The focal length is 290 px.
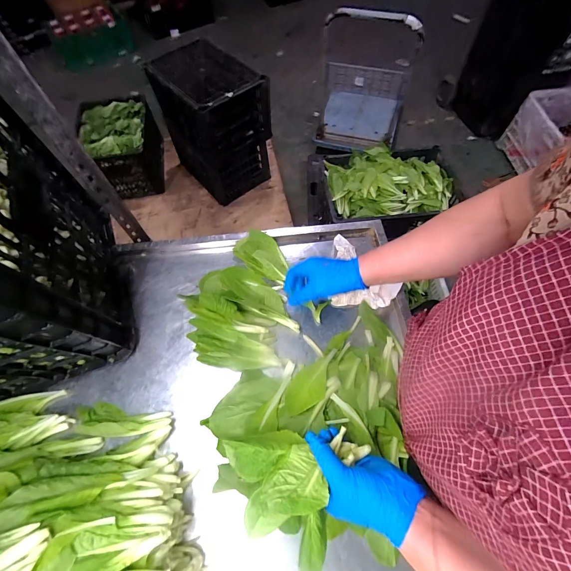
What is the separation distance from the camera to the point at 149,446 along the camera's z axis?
442 mm

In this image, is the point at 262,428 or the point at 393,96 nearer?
the point at 262,428

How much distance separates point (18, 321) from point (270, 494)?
347 millimetres

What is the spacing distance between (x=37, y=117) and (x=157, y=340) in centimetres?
37.4

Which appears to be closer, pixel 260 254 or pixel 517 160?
pixel 260 254

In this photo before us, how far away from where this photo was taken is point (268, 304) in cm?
55.8

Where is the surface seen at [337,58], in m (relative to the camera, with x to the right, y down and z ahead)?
(0.301, -1.326, 1.683)

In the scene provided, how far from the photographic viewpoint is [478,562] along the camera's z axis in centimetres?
25.8

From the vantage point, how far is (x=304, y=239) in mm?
633

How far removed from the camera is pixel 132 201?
1.364 metres

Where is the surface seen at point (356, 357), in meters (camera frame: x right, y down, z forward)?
(0.125, 0.126, 0.506)

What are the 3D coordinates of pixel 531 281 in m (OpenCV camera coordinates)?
(0.175, -0.003, 0.205)

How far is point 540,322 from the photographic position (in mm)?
200

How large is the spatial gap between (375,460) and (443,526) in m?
0.090

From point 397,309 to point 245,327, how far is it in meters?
0.294

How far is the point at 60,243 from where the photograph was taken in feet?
1.397

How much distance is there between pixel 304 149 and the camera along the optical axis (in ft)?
5.674

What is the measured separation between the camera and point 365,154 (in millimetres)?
1036

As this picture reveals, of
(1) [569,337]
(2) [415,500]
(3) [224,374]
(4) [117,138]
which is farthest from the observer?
(4) [117,138]

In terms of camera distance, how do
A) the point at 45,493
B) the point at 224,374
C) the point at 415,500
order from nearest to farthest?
the point at 415,500, the point at 45,493, the point at 224,374

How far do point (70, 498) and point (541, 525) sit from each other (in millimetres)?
489

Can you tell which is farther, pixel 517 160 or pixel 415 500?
pixel 517 160

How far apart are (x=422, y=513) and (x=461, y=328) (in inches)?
7.92
